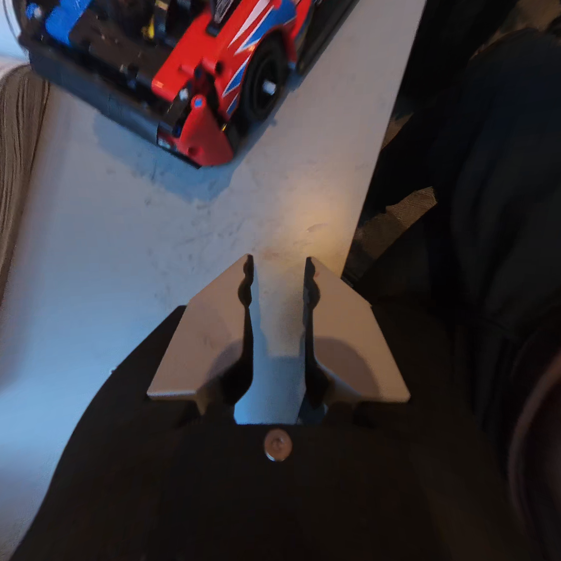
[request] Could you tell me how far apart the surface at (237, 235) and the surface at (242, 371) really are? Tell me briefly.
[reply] From the surface at (237, 235) to the surface at (242, 371) it is 4.4 inches.
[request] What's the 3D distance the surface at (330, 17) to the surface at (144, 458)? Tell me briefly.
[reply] The surface at (330, 17) and the surface at (144, 458) are 9.7 inches apart.
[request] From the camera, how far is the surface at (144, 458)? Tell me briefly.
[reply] Looking through the camera, the surface at (144, 458) is about 1.9 inches away.
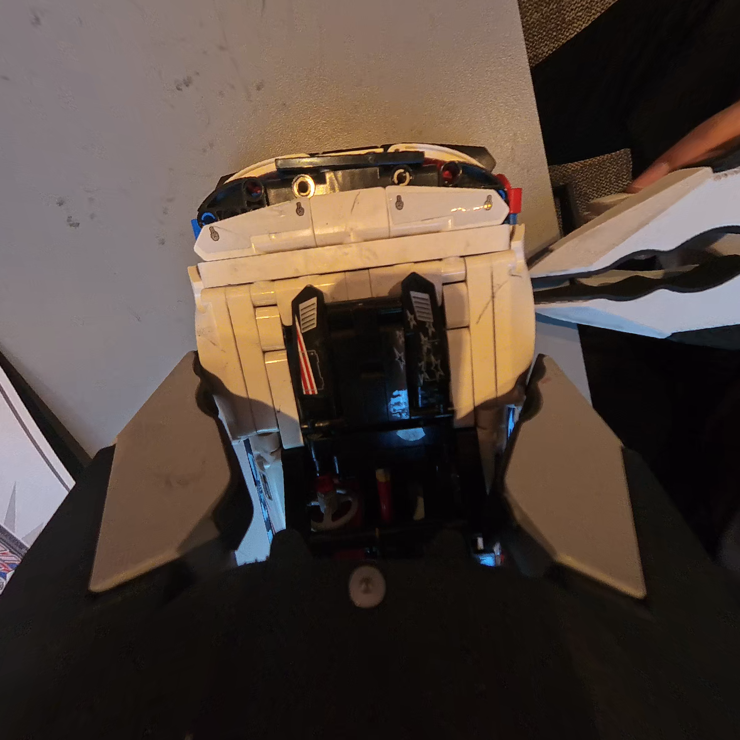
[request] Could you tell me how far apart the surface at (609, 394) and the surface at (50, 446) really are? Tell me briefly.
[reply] From the surface at (609, 394) to the surface at (50, 446) it is 17.4 inches.
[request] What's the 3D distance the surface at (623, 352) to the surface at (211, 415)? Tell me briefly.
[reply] The surface at (623, 352) and the surface at (211, 415) are 14.6 inches apart.
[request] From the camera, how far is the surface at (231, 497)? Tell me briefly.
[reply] Looking through the camera, the surface at (231, 497) is about 2.7 inches away.
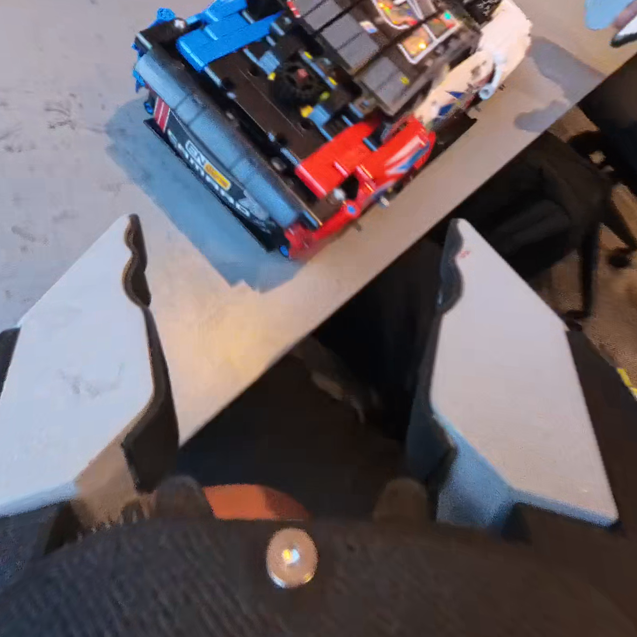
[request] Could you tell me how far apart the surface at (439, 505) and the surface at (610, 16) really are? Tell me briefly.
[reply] From the surface at (439, 505) to the surface at (610, 16) it is 17.5 inches.
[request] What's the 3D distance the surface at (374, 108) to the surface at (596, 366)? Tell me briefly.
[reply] The surface at (374, 108) and the surface at (596, 366) are 5.8 inches apart.
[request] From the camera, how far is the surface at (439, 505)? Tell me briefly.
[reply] Looking through the camera, the surface at (439, 505) is about 3.2 inches away.
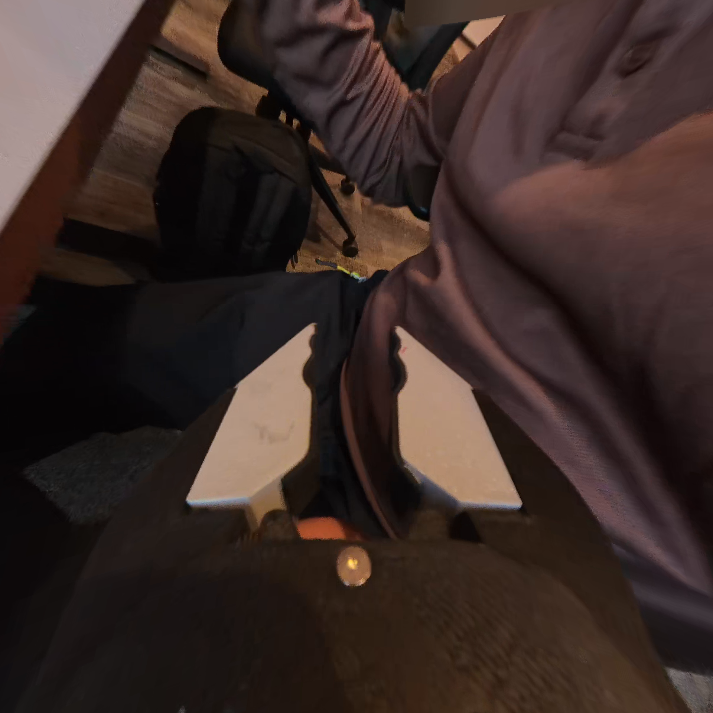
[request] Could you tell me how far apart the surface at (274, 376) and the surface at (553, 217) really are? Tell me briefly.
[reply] From the surface at (274, 376) to the surface at (553, 217) it is 6.2 inches.
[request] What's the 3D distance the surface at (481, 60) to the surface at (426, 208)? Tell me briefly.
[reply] The surface at (481, 60) and the surface at (426, 208) are 4.6 inches apart.
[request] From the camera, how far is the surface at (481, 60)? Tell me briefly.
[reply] Looking through the camera, the surface at (481, 60) is about 9.9 inches away.
